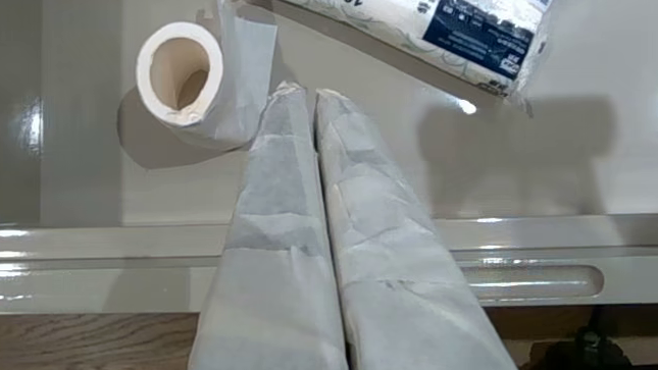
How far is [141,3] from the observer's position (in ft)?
1.61

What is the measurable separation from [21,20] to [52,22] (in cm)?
4.1

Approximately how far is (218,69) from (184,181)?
0.12m

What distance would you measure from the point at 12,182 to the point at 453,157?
312mm

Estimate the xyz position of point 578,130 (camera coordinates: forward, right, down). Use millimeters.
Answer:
(510, 181, -41)

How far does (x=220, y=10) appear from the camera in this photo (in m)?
0.48

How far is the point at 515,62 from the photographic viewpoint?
0.47 metres

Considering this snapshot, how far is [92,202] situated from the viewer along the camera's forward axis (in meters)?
0.48

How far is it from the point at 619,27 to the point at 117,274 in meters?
0.42

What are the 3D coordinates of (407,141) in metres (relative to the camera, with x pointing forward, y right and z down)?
(0.500, 0.056, -0.033)

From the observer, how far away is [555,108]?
510mm

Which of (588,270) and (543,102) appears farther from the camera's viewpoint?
(543,102)

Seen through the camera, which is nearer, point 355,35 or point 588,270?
point 588,270

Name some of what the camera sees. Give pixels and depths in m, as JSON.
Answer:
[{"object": "toilet-paper roll", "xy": [181, 80], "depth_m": 0.420}]

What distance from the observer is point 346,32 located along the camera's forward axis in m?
0.50

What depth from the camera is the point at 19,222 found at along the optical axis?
0.44 metres

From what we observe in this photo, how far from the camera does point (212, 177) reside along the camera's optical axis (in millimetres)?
484

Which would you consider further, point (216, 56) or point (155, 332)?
point (155, 332)
